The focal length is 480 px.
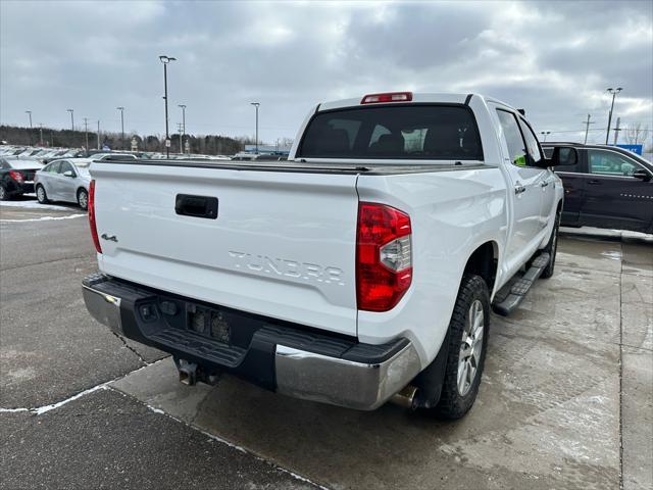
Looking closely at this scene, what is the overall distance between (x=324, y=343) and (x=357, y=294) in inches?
10.8

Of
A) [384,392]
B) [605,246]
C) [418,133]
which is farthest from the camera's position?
[605,246]

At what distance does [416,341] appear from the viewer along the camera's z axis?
86.0 inches

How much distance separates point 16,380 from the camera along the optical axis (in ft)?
11.4

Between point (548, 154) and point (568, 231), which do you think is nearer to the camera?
point (548, 154)

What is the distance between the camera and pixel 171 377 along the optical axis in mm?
3576

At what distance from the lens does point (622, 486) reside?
97.0 inches

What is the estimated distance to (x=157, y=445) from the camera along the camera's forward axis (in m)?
2.76

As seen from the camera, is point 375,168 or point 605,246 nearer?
point 375,168

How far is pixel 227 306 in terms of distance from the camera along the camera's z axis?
7.94ft

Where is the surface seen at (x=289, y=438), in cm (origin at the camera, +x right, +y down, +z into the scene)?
(-22, 115, 285)

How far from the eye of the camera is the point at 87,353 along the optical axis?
3920 mm

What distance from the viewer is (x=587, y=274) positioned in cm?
694

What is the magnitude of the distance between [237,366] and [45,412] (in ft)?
5.40

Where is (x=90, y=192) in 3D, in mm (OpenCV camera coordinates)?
(-1481, -330, 3020)

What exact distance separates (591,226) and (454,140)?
7243 millimetres

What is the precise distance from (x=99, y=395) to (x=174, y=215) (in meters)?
1.59

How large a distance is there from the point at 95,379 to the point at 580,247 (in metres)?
8.73

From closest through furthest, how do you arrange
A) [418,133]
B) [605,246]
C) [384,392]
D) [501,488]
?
[384,392] < [501,488] < [418,133] < [605,246]

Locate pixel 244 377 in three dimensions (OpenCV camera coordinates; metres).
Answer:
(-0.39, 0.62, 2.27)

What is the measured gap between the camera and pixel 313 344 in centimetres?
209

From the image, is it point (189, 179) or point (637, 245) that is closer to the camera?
point (189, 179)

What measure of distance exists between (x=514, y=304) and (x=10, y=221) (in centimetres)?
1173
